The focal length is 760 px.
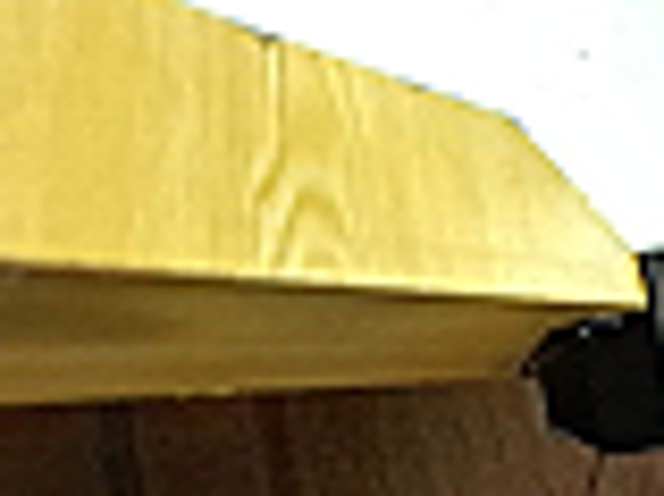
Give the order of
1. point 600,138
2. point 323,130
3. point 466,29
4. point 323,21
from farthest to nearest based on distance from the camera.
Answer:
1. point 600,138
2. point 466,29
3. point 323,21
4. point 323,130

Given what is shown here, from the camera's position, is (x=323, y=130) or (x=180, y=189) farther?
(x=323, y=130)

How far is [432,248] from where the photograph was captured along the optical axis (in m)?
0.20

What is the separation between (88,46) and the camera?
0.538ft

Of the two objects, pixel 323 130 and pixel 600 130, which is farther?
pixel 600 130

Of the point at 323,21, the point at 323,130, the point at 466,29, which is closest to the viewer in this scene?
the point at 323,130

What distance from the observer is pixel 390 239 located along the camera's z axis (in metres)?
0.20

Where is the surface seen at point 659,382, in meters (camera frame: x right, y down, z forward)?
(0.118, 0.049, 0.260)

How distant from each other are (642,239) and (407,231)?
16.3 cm

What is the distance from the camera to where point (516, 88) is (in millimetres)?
290

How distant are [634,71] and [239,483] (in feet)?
2.72

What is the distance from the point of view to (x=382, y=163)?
202 millimetres

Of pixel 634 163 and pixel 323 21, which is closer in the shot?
pixel 323 21

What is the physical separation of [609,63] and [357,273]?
0.23 meters

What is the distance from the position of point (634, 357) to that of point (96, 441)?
80.9 cm

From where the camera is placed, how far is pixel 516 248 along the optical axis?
226 millimetres

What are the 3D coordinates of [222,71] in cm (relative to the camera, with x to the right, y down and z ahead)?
(-2.3, -4.0, 18.2)

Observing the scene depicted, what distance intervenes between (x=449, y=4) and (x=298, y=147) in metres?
0.12

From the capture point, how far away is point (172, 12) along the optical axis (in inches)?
7.13

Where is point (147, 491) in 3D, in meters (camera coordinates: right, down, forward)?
(-0.218, 0.296, 0.966)

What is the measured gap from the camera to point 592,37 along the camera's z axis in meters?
0.34

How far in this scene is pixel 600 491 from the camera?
1474 millimetres

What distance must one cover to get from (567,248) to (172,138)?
0.13 metres
